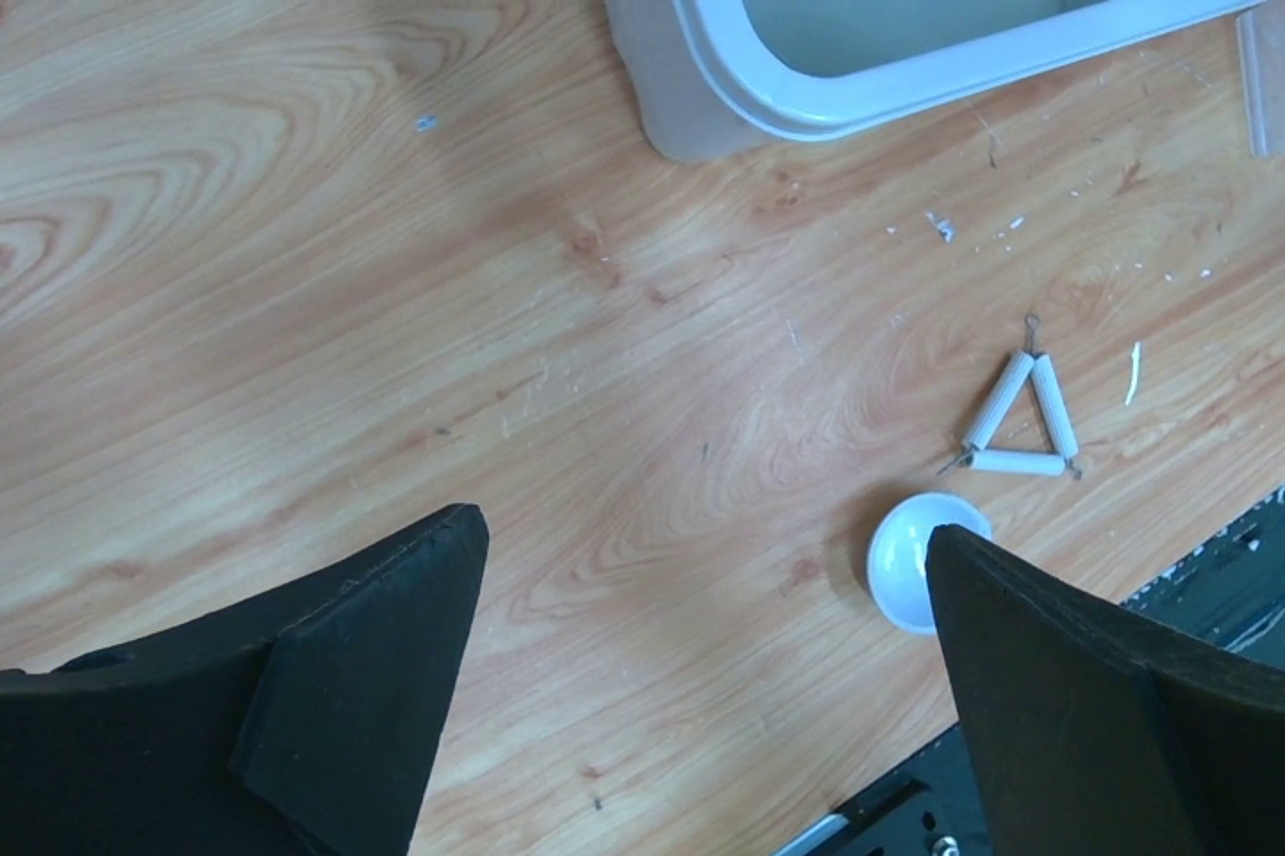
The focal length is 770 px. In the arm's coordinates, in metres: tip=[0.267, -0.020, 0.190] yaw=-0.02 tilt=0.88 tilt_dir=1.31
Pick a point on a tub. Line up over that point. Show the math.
Tub: at (757, 72)
Spot straight below the gripper: (586, 464)
Offset right in the picture ≈ 0.020 m
Offset up in the picture ≈ 0.103 m
Picture right, in the arm's axes = (cos(yaw), sin(yaw)) = (cos(-0.02), sin(-0.02)) = (1.000, -0.020)
Picture up, in the arm's axes = (-sin(yaw), cos(yaw)) = (0.020, 1.000)
Move = offset right × picture right + offset up × picture up = 0.020 × (1.000, -0.020) + 0.103 × (0.020, 1.000) = (0.022, 0.103) m
Goal = tip + move = (0.267, -0.020) + (0.022, 0.103) = (0.289, 0.083) m
Length of the move = √(0.022² + 0.103²) = 0.105 m
Lined up to begin with (within 0.02 m)? 0.105 ≥ 0.02, so no
